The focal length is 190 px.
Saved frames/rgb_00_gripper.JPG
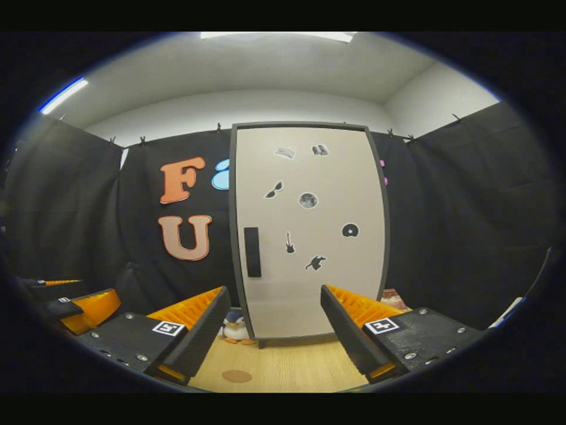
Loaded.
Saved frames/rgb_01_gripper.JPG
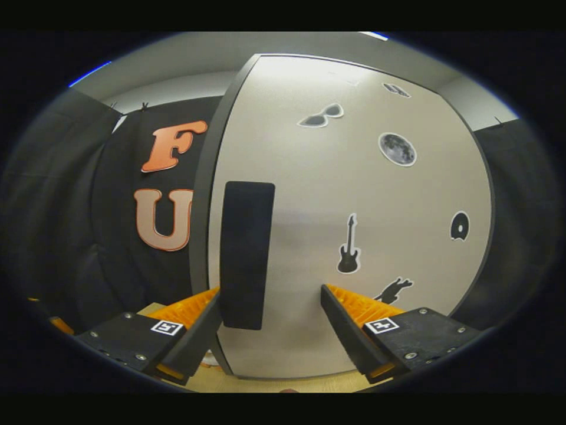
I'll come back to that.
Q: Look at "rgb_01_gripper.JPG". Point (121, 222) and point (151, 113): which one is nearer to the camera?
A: Point (121, 222), I think.
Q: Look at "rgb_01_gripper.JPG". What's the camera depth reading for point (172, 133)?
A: That's 33.1 inches.
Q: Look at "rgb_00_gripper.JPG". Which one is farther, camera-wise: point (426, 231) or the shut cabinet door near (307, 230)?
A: Farther: point (426, 231)
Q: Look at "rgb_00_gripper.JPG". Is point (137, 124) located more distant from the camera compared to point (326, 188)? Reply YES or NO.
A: YES.
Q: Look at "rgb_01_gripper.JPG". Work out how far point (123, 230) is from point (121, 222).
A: Just about 2.2 inches.
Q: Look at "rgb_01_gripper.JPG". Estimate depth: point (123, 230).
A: Roughly 27.9 inches from the viewpoint.
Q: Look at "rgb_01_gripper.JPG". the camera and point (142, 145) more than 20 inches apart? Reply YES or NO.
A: YES.
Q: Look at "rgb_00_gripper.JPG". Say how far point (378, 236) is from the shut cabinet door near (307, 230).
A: They're about 7.9 inches apart.
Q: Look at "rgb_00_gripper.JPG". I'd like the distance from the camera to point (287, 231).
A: Its depth is about 17.6 inches.
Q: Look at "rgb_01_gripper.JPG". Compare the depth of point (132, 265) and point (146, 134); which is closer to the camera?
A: Point (132, 265) is closer to the camera.
